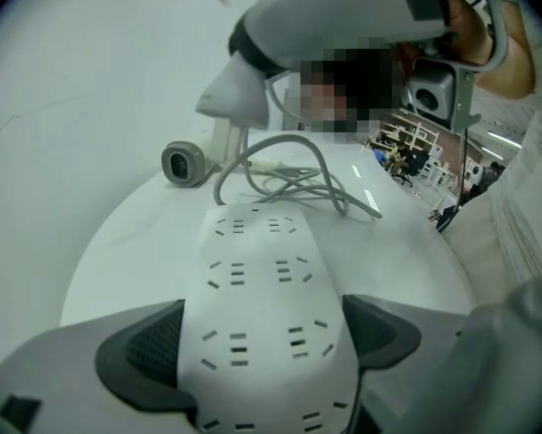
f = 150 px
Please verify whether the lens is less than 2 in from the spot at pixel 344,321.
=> nope
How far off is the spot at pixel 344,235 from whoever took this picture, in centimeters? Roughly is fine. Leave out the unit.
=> 16
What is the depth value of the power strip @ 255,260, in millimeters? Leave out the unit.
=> 96
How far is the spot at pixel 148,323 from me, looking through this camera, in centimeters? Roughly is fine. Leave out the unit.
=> 5
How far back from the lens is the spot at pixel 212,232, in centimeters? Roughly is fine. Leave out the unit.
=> 11
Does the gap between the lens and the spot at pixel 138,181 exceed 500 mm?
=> nope
